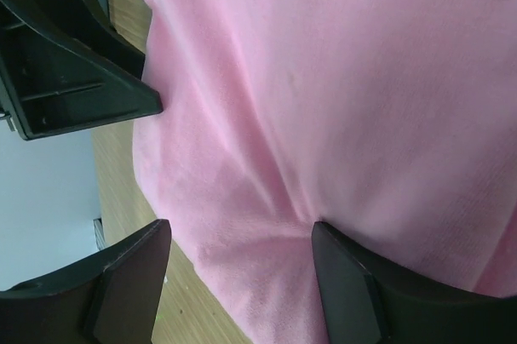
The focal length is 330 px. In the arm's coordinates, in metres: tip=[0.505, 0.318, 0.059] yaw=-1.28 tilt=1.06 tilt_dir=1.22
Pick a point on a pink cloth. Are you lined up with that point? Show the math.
Pink cloth: pixel (351, 105)
Spot straight below the gripper: (278, 215)
Gap right in the picture ≈ 0.033 m
Gap up in the picture ≈ 0.054 m
Picture right, in the arm's axes = (cos(yaw), sin(yaw)) = (cos(-1.28), sin(-1.28)) = (0.287, -0.958)
Picture up, in the arm's axes = (-sin(yaw), cos(yaw)) = (0.958, 0.287)
Move = gap right · picture right + gap up · picture up = 0.033 · (0.287, -0.958) + 0.054 · (0.958, 0.287) = (0.061, -0.016) m
New position = tip + move = (0.505, 0.318) + (0.061, -0.016) = (0.566, 0.302) m
Distance to move = √(0.061² + (-0.016)²) = 0.063 m
Lined up (within 0.02 m)? 0.063 ≥ 0.02, so no
